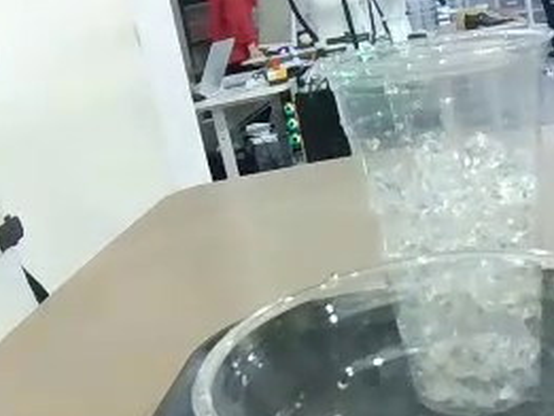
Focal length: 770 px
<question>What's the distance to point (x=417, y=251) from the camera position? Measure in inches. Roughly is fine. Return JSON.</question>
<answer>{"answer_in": 11}</answer>
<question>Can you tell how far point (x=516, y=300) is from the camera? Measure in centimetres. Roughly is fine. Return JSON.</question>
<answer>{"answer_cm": 16}</answer>
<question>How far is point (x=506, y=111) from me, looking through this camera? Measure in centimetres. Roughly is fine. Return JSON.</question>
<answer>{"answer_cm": 26}</answer>
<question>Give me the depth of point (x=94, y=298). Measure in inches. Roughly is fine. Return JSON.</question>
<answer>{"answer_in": 23}</answer>
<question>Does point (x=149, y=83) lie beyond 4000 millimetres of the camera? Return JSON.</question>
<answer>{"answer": false}</answer>
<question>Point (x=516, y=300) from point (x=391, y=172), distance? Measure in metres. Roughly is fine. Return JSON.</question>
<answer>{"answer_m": 0.11}</answer>
